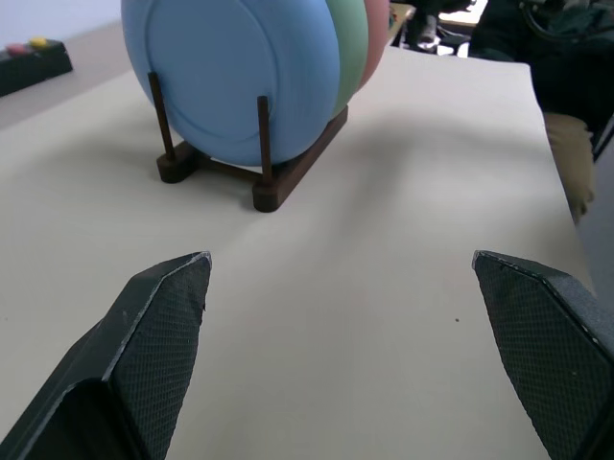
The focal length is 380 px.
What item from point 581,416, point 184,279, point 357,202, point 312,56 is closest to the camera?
point 581,416

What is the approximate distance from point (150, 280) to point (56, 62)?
617mm

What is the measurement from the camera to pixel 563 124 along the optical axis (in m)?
0.931

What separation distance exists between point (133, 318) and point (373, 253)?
223 mm

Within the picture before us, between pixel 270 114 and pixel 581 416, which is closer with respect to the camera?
pixel 581 416

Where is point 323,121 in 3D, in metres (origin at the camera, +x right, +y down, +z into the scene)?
(0.013, -0.087, 0.298)

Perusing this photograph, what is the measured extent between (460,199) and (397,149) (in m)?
0.093

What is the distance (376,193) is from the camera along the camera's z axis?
1.087ft

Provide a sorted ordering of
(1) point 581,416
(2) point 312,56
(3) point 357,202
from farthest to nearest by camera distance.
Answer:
(3) point 357,202, (2) point 312,56, (1) point 581,416

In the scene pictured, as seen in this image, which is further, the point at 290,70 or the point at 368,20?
the point at 368,20

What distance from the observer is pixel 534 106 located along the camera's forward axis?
501 millimetres

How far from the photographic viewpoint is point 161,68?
30.2 centimetres

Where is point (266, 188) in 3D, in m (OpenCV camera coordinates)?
(-0.032, -0.036, 0.306)

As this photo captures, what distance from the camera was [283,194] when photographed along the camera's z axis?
314 millimetres

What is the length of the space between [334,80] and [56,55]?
476mm

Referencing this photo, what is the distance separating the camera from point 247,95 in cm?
28.6

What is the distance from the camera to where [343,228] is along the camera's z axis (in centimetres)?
29.3

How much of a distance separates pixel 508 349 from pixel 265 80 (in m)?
0.244

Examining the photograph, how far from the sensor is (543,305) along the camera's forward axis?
72mm

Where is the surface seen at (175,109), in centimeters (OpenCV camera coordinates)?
(-11.3, -10.6, 32.5)

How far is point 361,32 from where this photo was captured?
0.985 feet

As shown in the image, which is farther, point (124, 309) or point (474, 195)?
point (474, 195)

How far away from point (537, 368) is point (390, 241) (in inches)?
8.38
